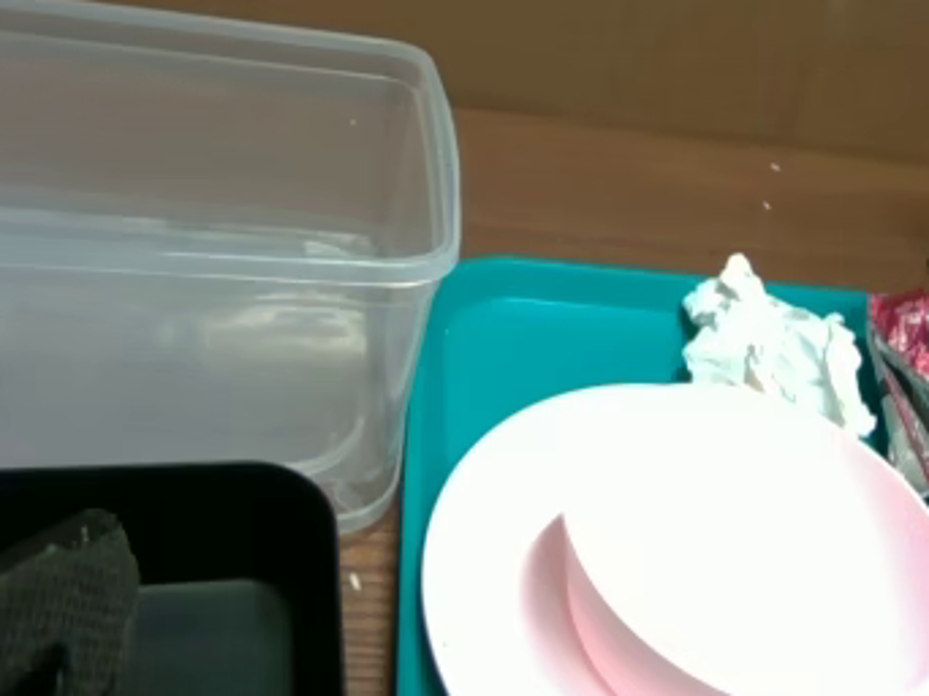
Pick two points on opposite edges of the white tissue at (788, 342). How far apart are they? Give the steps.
Physical size: about 8.2 cm
Opposite edges: (686, 308), (858, 365)
Size in pixels = sqrt((858 - 686)^2 + (365 - 308)^2) = 181 px
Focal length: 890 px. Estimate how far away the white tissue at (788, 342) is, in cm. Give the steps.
Distance = focal length * physical size / size in pixels = 890 * 8.2 / 181 = 40.3 cm
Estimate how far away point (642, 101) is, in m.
0.64
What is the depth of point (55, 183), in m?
0.39
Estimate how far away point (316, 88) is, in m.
0.39
